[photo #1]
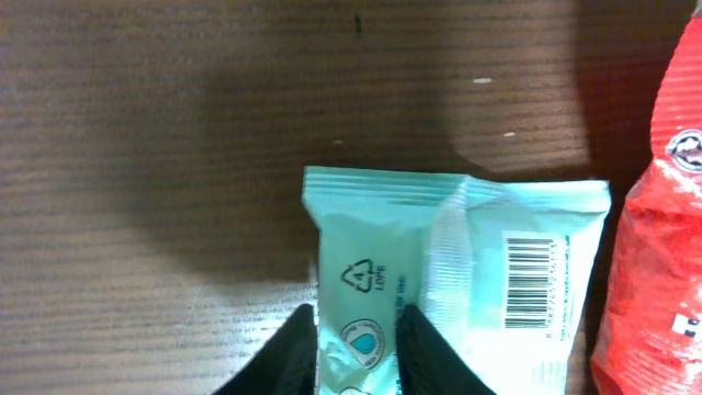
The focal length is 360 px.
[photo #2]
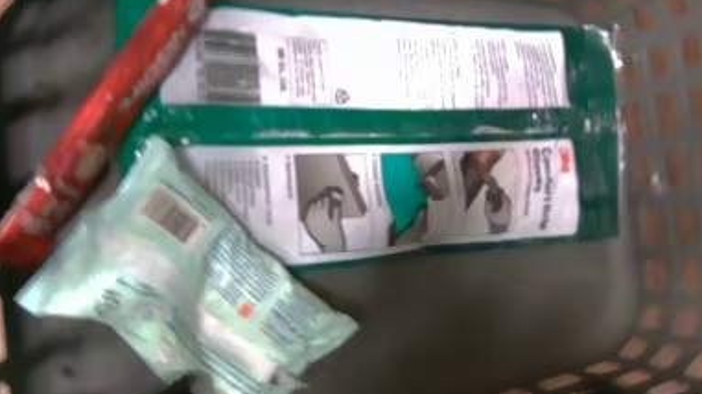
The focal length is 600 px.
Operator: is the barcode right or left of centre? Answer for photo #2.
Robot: left
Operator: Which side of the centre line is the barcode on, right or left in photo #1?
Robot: right
